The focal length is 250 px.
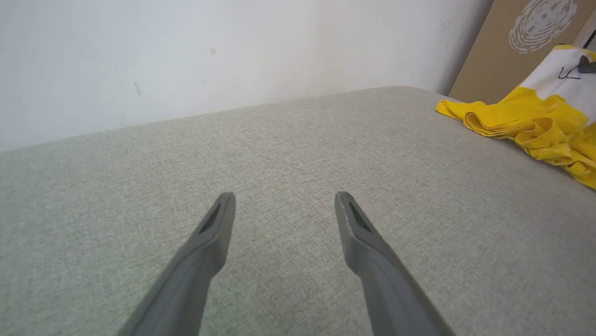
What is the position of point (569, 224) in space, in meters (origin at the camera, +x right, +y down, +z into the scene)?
(0.216, 0.045, 0.190)

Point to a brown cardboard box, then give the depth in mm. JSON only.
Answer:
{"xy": [525, 39], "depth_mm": 715}

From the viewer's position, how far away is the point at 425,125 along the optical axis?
315 mm

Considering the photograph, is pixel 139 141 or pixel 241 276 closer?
pixel 241 276

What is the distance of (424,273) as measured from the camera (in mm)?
136

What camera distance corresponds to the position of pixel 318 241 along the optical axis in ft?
0.468

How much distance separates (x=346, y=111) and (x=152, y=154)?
0.759 ft

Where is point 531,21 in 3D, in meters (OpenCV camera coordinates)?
(0.685, -0.429, 0.691)

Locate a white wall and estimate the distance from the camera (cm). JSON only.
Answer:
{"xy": [174, 54], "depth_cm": 37.2}

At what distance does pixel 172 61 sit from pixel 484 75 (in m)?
0.952

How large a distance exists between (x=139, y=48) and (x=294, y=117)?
0.826 feet

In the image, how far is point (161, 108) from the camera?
0.403 metres

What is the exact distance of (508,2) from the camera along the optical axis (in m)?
0.720

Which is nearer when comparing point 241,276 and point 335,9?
point 241,276

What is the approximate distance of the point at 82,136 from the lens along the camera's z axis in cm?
23.1

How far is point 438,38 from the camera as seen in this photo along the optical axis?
77.6 cm

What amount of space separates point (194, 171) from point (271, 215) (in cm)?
7.6

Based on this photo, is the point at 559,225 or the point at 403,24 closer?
the point at 559,225

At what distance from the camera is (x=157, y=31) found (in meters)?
0.343
